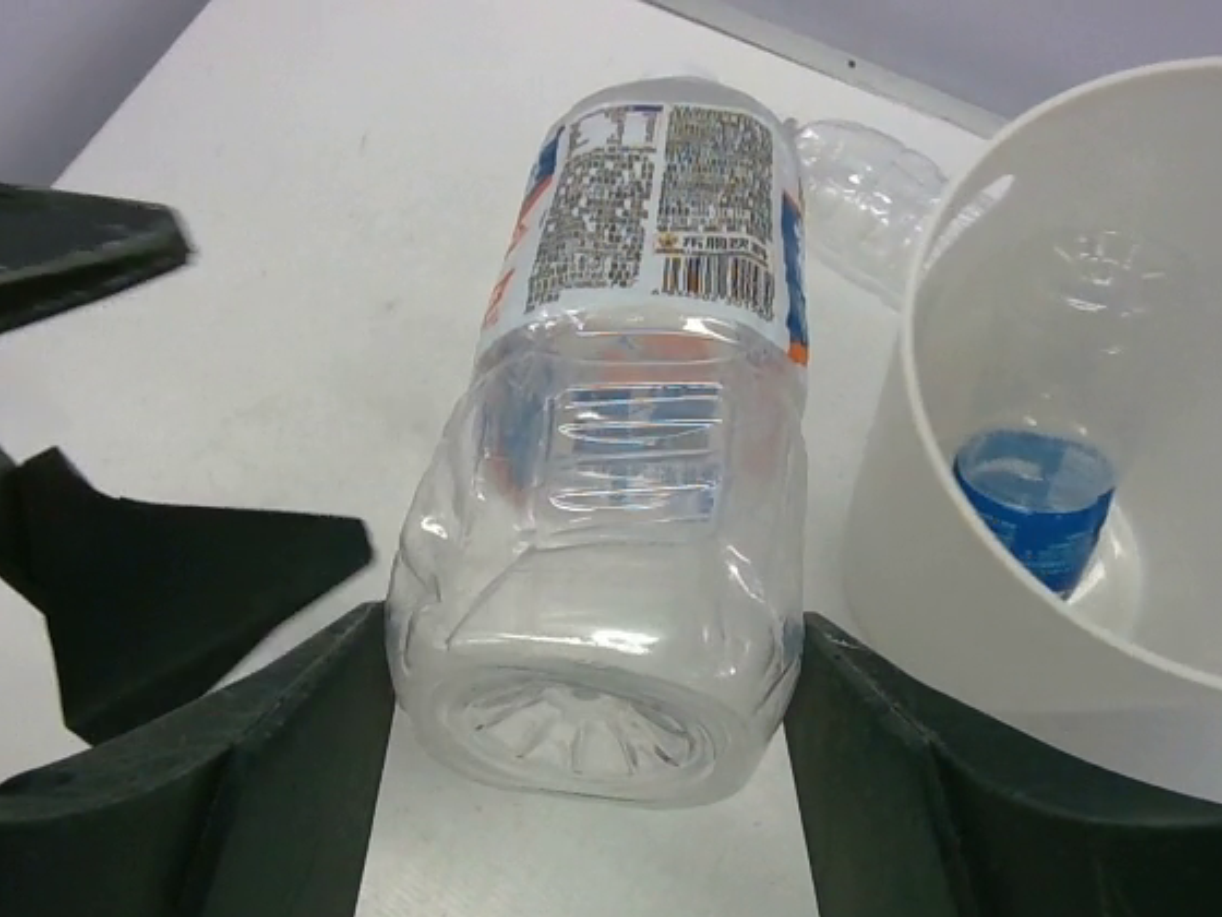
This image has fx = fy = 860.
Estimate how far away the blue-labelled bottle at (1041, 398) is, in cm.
38.4
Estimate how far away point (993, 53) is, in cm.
51.8
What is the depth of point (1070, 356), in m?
0.34
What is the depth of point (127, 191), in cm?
61.1
